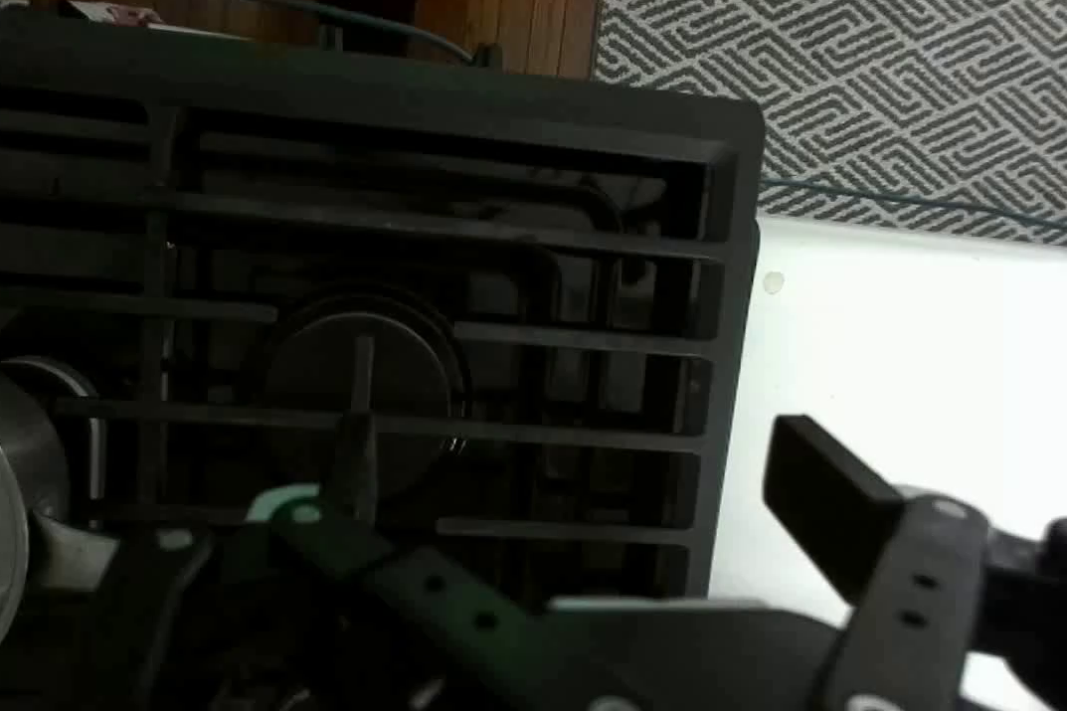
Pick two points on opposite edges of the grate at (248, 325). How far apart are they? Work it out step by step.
Actual size: about 23.4 cm
Opposite edges: (223, 525), (284, 49)
Apparent size = sqrt((284 - 223)^2 + (525 - 49)^2) = 480 px
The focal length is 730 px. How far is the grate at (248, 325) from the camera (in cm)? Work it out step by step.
Depth = focal length * actual size / apparent size = 730 * 23.4 / 480 = 35.6 cm
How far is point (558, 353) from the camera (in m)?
0.412
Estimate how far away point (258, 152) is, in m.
0.381
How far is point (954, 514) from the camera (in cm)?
11.4
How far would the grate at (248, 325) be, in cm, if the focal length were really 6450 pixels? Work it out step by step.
Depth = focal length * actual size / apparent size = 6450 * 23.4 / 480 = 314.4 cm
